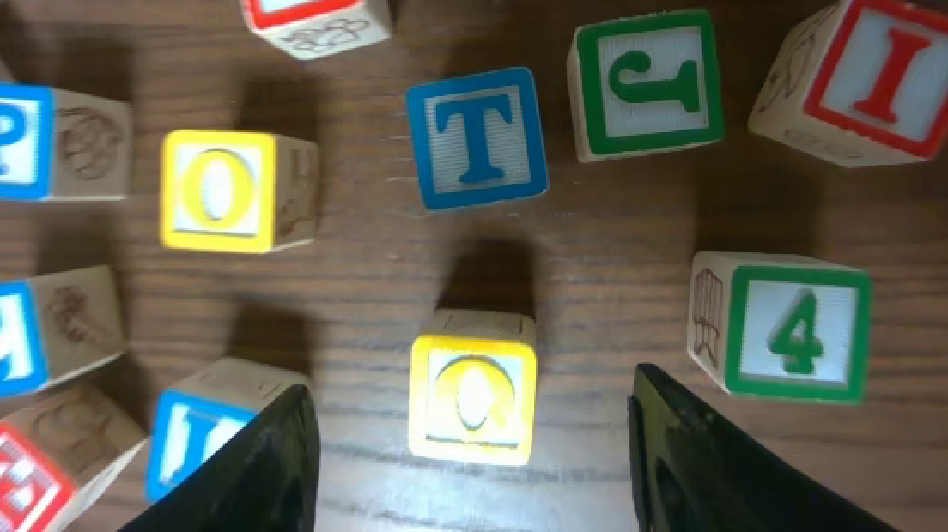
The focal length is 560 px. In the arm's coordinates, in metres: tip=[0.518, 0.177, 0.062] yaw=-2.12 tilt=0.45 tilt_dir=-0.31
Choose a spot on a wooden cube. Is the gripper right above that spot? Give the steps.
Wooden cube: pixel (473, 352)
Where the gripper would land: (476, 368)
Gap right in the picture ~ -0.001 m
Gap up in the picture ~ 0.003 m
Picture right, in the arm's axes = (cos(yaw), sin(yaw)) = (cos(-2.12), sin(-2.12)) = (-0.522, -0.853)
Picture up, in the arm's axes = (-sin(yaw), cos(yaw)) = (0.853, -0.522)
Move = gap right * picture right + gap up * picture up = -0.001 * (-0.522, -0.853) + 0.003 * (0.853, -0.522) = (0.003, -0.001) m
Goal = tip + move = (0.518, 0.177) + (0.003, -0.001) = (0.521, 0.176) m
Length of the move = sqrt(0.003**2 + (-0.001)**2) = 0.003 m
Lined up (within 0.02 m)? 0.003 < 0.02, so yes
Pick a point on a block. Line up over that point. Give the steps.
Block: pixel (878, 66)
Where the gripper would land: (476, 368)
Gap right in the picture ~ 0.088 m
Gap up in the picture ~ 0.069 m
Picture right, in the arm's axes = (cos(yaw), sin(yaw)) = (cos(-2.12), sin(-2.12)) = (-0.522, -0.853)
Picture up, in the arm's axes = (-sin(yaw), cos(yaw)) = (0.853, -0.522)
Move = gap right * picture right + gap up * picture up = 0.088 * (-0.522, -0.853) + 0.069 * (0.853, -0.522) = (0.013, -0.111) m
Goal = tip + move = (0.518, 0.177) + (0.013, -0.111) = (0.531, 0.066) m
Length of the move = sqrt(0.013**2 + (-0.111)**2) = 0.112 m
Lined up before the move (within 0.02 m)? 0.112 >= 0.02, so no
